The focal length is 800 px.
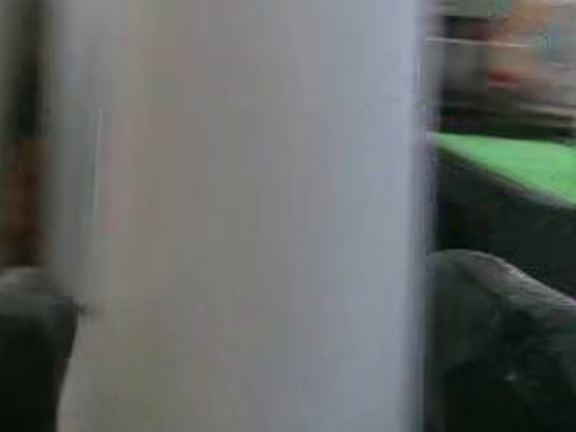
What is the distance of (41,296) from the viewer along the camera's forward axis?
3.37 inches

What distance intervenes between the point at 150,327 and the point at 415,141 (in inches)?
1.20

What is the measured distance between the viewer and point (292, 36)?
0.074 meters

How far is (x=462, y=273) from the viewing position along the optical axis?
9.2cm

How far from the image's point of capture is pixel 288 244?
7.2cm

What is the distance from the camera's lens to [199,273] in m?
0.071

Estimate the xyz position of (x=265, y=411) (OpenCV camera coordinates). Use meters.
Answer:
(-0.002, 0.018, 0.072)

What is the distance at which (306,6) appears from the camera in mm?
74

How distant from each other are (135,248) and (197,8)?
0.023m

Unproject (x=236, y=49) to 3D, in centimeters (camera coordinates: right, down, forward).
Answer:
(-0.5, -1.6, 7.4)

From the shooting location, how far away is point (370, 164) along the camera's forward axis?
2.95 inches

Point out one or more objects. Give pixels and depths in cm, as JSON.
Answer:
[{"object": "leg", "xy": [255, 224], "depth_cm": 7.2}]

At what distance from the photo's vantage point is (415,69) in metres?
0.077
